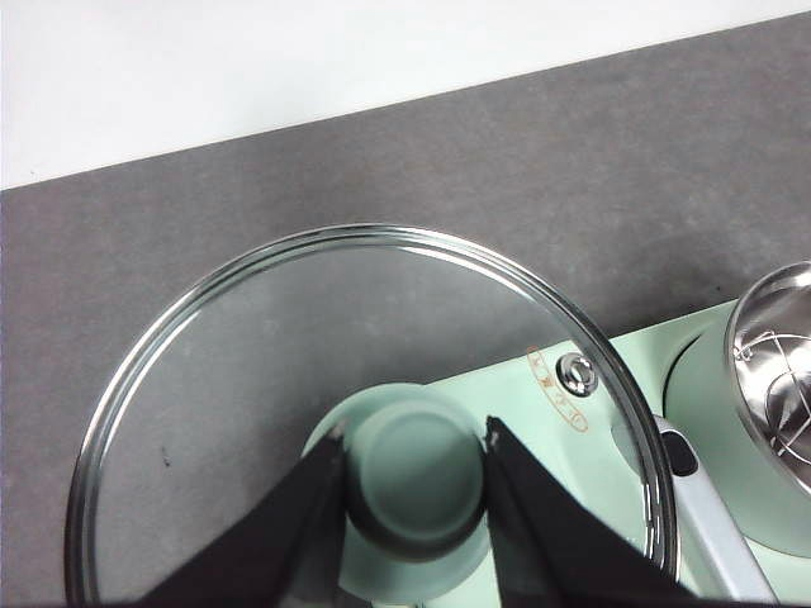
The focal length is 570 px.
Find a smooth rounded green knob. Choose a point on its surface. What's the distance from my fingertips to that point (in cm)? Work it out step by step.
Where the fingertips would meet: pixel (419, 442), depth ≈ 12.3 cm
Smooth rounded green knob: pixel (415, 475), depth ≈ 10.5 cm
Ahead = object depth − fingertip depth = 10.5 − 12.3 = -1.8 cm
Right of the fingertips ≈ -0.1 cm
Down from the fingertips ≈ 0.2 cm
Total distance = √(ahead² + right² + down²) = √((-1.8)² + (-0.1)² + 0.2²) = 1.8 cm
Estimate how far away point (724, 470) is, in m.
0.326
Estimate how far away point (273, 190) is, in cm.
52.5
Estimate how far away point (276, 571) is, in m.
0.074
